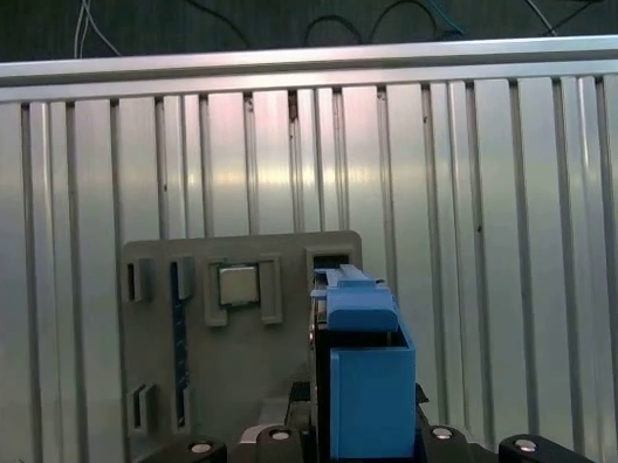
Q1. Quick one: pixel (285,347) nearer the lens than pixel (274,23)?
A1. Yes.

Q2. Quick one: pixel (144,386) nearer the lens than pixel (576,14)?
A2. Yes.

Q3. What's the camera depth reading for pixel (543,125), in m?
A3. 0.411m.

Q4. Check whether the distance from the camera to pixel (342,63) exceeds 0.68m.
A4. No.

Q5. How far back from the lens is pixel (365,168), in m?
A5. 0.414m.

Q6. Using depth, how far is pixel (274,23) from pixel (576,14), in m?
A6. 0.846m.

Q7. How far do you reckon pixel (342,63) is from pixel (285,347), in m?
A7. 0.258m.

